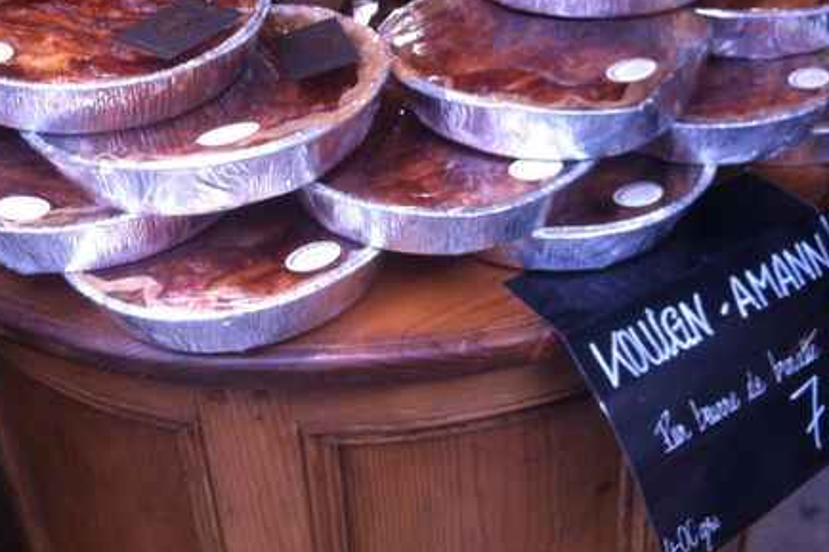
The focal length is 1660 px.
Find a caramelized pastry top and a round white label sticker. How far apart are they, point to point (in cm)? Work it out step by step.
Caramelized pastry top: at (539, 52), depth ~ 100.7 cm
Round white label sticker: at (228, 134), depth ~ 91.7 cm
Difference across the image ~ 18.5 cm
Depth difference = 100.7 - 91.7 = 9.0 cm
Total distance = sqrt(difference across the image**2 + depth difference**2) = sqrt(18.5**2 + 9.0**2) = 20.6 cm
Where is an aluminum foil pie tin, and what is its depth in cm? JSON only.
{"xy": [69, 88], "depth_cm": 88.4}
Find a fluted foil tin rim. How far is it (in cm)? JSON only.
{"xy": [73, 88], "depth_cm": 88.4}
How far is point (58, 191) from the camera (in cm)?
96.7
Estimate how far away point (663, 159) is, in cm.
103.2
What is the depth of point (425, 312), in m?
0.961
